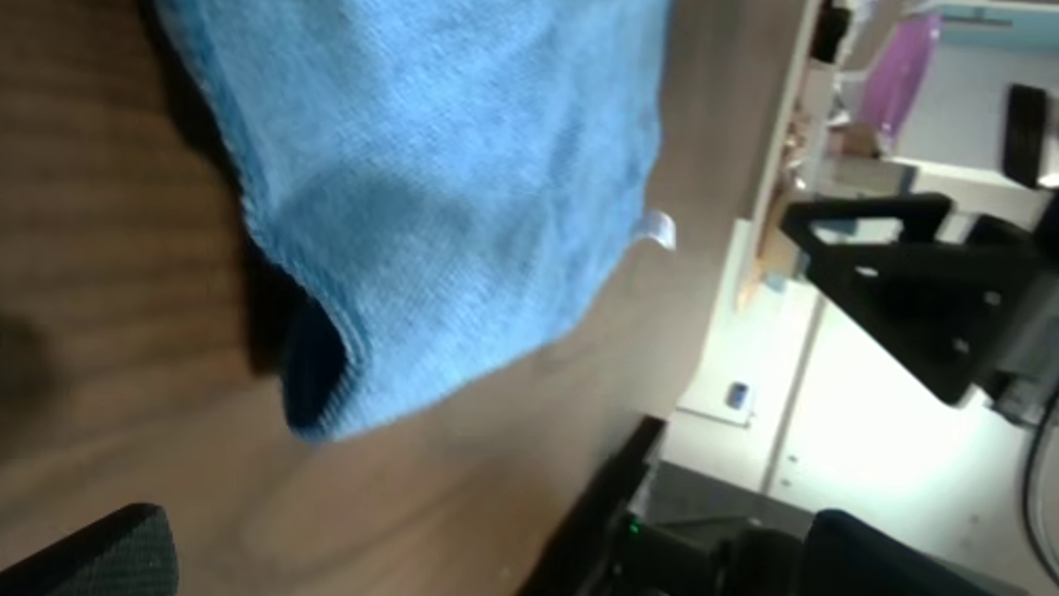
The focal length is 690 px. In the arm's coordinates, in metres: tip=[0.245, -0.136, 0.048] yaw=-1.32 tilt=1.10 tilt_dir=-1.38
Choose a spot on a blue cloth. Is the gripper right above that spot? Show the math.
Blue cloth: at (424, 55)
Where the gripper would land: (151, 406)
Gap right in the picture ≈ 0.086 m
Gap up in the picture ≈ 0.047 m
Picture right, in the arm's axes = (cos(yaw), sin(yaw)) = (cos(-1.32), sin(-1.32)) = (0.248, -0.969)
Picture up, in the arm's axes = (-sin(yaw), cos(yaw)) = (0.969, 0.248)
Move = gap right × picture right + gap up × picture up = 0.086 × (0.248, -0.969) + 0.047 × (0.969, 0.248) = (0.067, -0.072) m
New position = tip + move = (0.245, -0.136) + (0.067, -0.072) = (0.312, -0.208) m
Distance to move = √(0.067² + (-0.072)²) = 0.098 m
Lined up (within 0.02 m)? 0.098 ≥ 0.02, so no
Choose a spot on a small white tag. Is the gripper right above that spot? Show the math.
Small white tag: at (653, 226)
Where the gripper would land: (151, 406)
Gap right in the picture ≈ 0.300 m
Gap up in the picture ≈ -0.073 m (as if seen from straight overhead; perspective puts the point's pixel above the landing spot)
Picture right, in the arm's axes = (cos(yaw), sin(yaw)) = (cos(-1.32), sin(-1.32)) = (0.248, -0.969)
Picture up, in the arm's axes = (-sin(yaw), cos(yaw)) = (0.969, 0.248)
Move = gap right × picture right + gap up × picture up = 0.300 × (0.248, -0.969) + (-0.073) × (0.969, 0.248) = (0.004, -0.309) m
New position = tip + move = (0.245, -0.136) + (0.004, -0.309) = (0.249, -0.445) m
Distance to move = √(0.004² + (-0.309)²) = 0.309 m
Lined up (within 0.02 m)? 0.309 ≥ 0.02, so no
